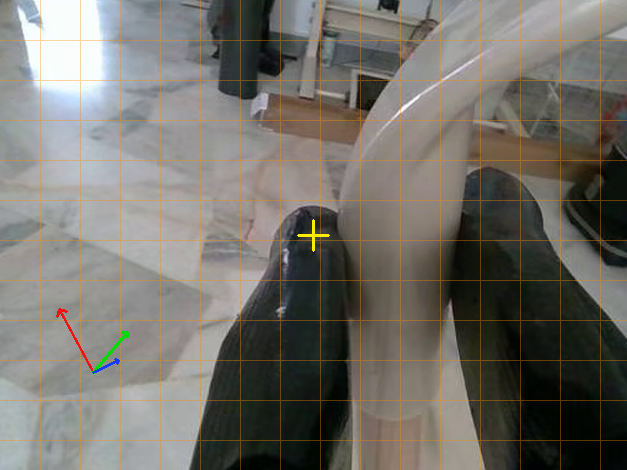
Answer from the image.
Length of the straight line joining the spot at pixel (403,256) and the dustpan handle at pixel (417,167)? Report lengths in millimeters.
16 millimetres
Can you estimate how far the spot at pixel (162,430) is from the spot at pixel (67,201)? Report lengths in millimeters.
Close to 593 millimetres.
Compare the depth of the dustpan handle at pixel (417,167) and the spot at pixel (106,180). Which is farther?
The spot at pixel (106,180), by depth.
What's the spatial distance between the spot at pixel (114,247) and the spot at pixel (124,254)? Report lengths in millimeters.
The distance is about 27 millimetres.
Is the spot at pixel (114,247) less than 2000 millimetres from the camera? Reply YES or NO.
YES.
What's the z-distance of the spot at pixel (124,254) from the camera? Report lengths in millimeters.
Around 1033 millimetres.
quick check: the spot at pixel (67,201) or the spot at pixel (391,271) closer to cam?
The nearer one is the spot at pixel (391,271).
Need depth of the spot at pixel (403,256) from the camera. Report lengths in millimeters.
Its depth is about 81 millimetres.
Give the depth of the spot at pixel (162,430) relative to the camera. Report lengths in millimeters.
It's roughly 791 millimetres from the lens.
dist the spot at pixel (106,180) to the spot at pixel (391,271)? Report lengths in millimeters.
1229 millimetres
